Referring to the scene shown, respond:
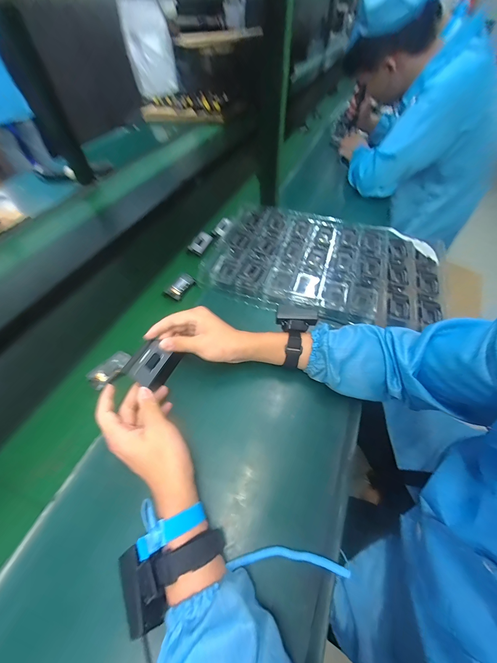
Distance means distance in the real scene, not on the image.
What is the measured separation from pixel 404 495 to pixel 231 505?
0.319 metres

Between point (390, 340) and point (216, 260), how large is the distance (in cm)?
38.8

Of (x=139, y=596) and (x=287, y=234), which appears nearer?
(x=139, y=596)

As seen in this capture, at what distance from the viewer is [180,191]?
905 mm

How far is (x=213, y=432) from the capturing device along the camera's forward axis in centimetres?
38.1

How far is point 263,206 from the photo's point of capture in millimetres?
673

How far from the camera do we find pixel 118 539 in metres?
0.333

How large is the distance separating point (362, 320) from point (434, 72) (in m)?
0.733

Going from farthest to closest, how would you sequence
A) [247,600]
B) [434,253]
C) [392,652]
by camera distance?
1. [434,253]
2. [392,652]
3. [247,600]

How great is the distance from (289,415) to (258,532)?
0.511ft

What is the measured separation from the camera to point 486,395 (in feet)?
0.911

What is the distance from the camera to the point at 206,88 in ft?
4.341

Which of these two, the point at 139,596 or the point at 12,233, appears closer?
the point at 139,596

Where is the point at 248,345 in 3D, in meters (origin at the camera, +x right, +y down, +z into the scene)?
(0.000, 0.022, 0.405)

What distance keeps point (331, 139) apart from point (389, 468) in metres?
1.217

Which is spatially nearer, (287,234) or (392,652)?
(392,652)

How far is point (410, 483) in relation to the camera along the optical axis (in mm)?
452

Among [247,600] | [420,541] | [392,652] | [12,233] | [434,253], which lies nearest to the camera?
[247,600]

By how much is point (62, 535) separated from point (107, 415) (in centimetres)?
15.3

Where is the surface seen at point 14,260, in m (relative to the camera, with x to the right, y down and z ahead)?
(-0.696, -0.212, 0.760)

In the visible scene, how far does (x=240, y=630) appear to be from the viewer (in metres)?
0.227

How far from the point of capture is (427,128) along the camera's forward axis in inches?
27.58

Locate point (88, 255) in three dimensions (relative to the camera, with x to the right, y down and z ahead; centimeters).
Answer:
(-57.6, -27.6, 92.3)
